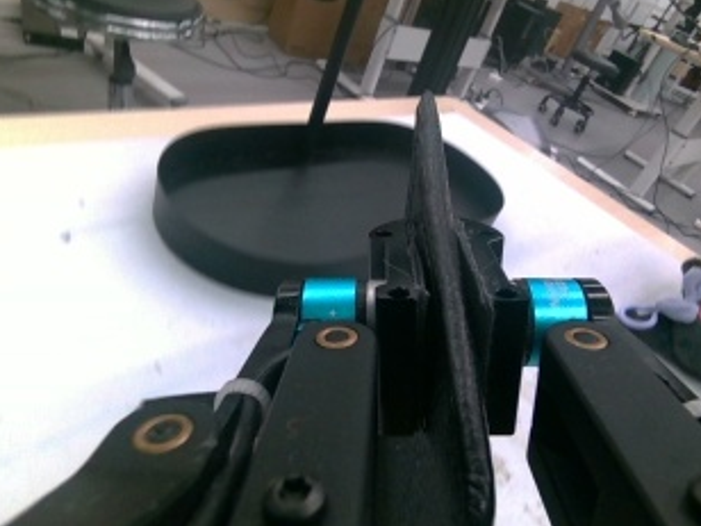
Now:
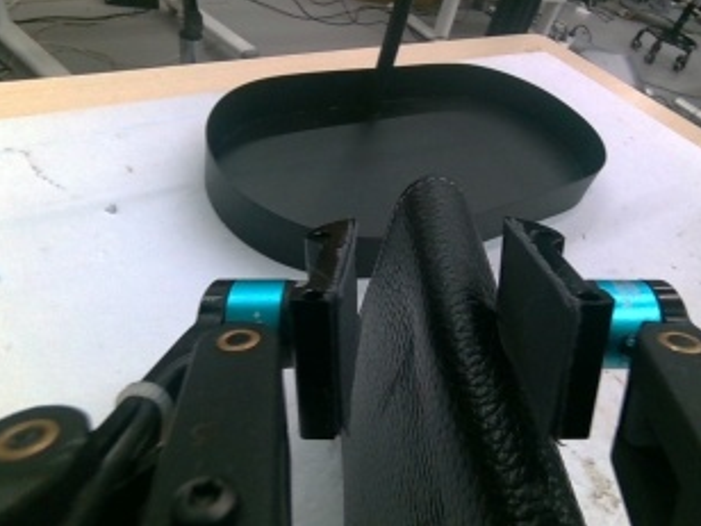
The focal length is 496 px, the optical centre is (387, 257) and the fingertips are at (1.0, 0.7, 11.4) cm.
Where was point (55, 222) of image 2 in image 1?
[13, 246]
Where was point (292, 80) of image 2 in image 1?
[235, 132]
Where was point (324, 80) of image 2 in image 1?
[263, 132]
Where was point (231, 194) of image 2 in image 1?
[182, 226]
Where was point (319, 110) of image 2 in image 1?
[257, 156]
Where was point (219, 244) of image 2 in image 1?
[169, 271]
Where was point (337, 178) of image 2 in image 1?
[276, 215]
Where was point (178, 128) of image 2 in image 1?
[125, 168]
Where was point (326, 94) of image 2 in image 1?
[264, 144]
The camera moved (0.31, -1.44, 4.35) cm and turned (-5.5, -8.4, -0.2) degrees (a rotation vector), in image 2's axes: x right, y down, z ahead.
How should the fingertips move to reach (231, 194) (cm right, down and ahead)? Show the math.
Match in image 1: (182, 226)
Lens distortion: small
Without the rotation = (182, 226) rotated by (5.5, 8.4, 0.2) degrees = (261, 180)
Shift in x = 261 - 231 = 30 px
Pixels from centre = 261 - 387 = -126 px
Depth = (focal length * move right - pixels from centre * move ahead) / shift = (496 * 0.31 - (-126) * 4.35) / 30 = (153.76 - (-548.1)) / 30 = 701.86 / 30 = 23.4 cm
Right of the camera = (x - centre x) * depth / focal length = (231 - 387) * 23.4 / 496 = -7.4 cm
Down from the camera = (y - centre y) * depth / focal length = (194 - 257) * 23.4 / 496 = -3.0 cm
Offset = (right, down, depth) - fingertips = (-7.4, -3.0, 23.4) - (1.0, 0.7, 11.4) = (-8.4, -3.7, 12.0) cm
Between the fingers? no
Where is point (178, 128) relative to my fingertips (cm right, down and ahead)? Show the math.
Match in image 1: (125, 168)
Lens distortion: small
Without the rotation = (125, 168) rotated by (5.5, 8.4, 0.2) degrees = (208, 124)
Shift in x = 208 - 178 = 30 px
Pixels from centre = 208 - 387 = -179 px
Depth = (focal length * move right - pixels from centre * move ahead) / shift = (496 * 0.31 - (-179) * 4.35) / 30 = (153.76 - (-778.65)) / 30 = 932.41 / 30 = 31.1 cm
Right of the camera = (x - centre x) * depth / focal length = (178 - 387) * 31.1 / 496 = -13.1 cm
Down from the camera = (y - centre y) * depth / focal length = (128 - 257) * 31.1 / 496 = -8.1 cm
Offset = (right, down, depth) - fingertips = (-13.1, -8.1, 31.1) - (1.0, 0.7, 11.4) = (-14.1, -8.8, 19.7) cm
Between the fingers? no
